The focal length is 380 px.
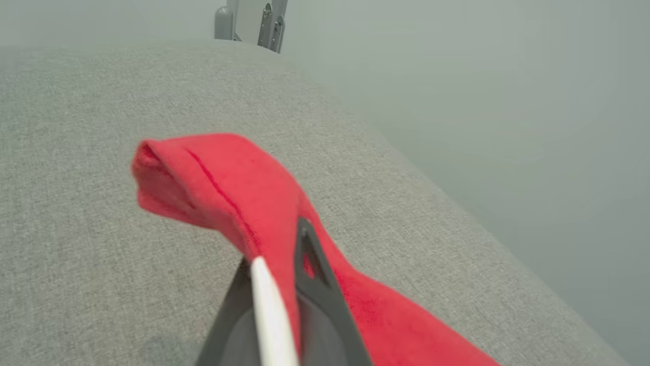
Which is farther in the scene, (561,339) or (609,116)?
(609,116)

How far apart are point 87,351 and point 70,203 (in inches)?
3.67

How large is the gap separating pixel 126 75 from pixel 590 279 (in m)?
0.58

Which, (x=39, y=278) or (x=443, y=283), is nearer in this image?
(x=39, y=278)

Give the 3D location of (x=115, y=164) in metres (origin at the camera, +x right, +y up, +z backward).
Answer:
(-0.137, 0.013, -0.237)

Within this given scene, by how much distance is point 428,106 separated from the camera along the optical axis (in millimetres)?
654

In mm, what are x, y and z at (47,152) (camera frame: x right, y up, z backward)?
(-182, 21, -230)

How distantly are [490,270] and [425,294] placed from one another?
6.6 cm

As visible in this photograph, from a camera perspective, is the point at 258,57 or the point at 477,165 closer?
the point at 258,57

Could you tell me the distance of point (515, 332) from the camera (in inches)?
9.11

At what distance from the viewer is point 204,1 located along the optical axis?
2.640 ft

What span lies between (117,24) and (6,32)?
7.70 inches

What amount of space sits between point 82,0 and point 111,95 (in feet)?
1.71

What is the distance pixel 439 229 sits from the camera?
286mm

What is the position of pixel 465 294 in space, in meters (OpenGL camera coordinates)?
(0.083, -0.067, -0.240)

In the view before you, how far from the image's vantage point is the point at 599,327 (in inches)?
20.25

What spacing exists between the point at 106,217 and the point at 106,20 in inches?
26.50

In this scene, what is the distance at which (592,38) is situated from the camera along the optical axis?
470 mm

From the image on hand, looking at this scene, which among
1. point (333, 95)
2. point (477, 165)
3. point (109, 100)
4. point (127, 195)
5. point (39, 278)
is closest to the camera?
point (39, 278)

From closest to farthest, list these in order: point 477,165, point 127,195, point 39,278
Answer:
point 39,278 < point 127,195 < point 477,165

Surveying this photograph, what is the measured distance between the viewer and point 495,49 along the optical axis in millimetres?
557

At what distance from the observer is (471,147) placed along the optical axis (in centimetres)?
60.8

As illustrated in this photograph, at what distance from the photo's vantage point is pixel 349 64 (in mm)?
773
